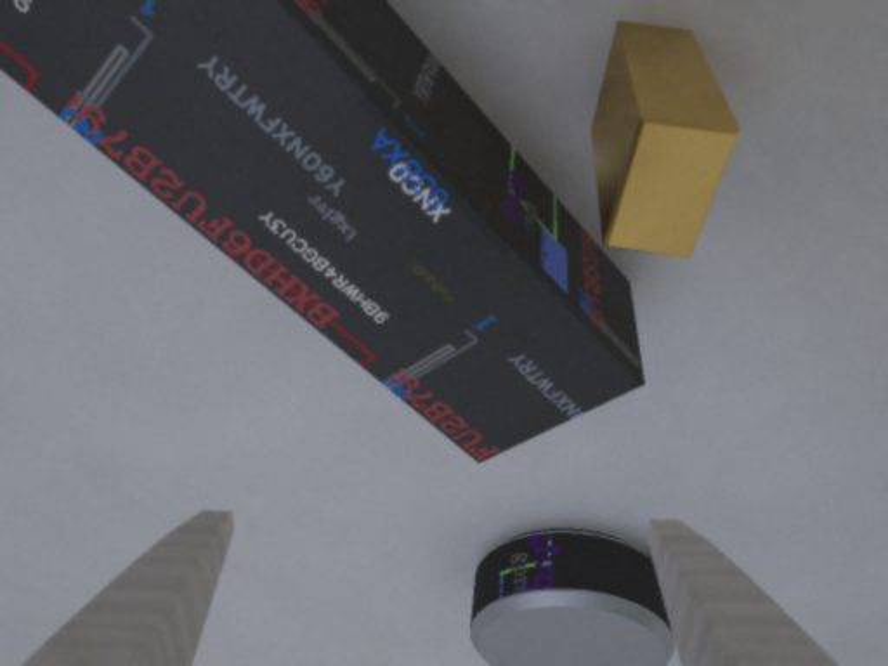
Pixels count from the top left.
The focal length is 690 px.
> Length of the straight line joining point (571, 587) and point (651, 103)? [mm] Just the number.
199
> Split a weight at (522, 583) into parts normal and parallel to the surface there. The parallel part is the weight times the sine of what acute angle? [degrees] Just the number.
90
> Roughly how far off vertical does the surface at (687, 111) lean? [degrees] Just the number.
0
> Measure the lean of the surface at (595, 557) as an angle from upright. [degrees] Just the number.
0
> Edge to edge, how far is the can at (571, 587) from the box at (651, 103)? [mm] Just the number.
170
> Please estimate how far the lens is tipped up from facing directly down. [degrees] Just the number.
41
